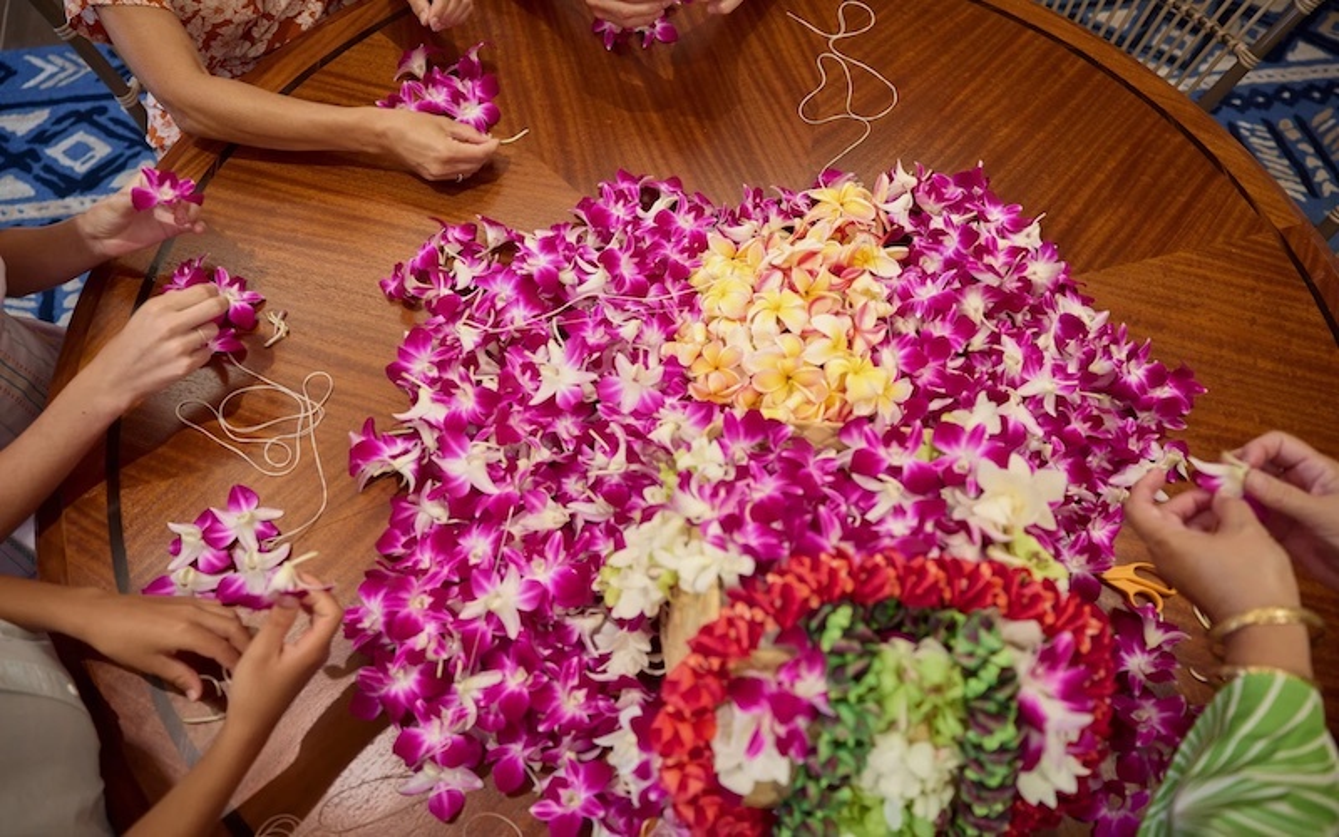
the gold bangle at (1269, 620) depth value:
57 cm
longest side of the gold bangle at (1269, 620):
7 cm
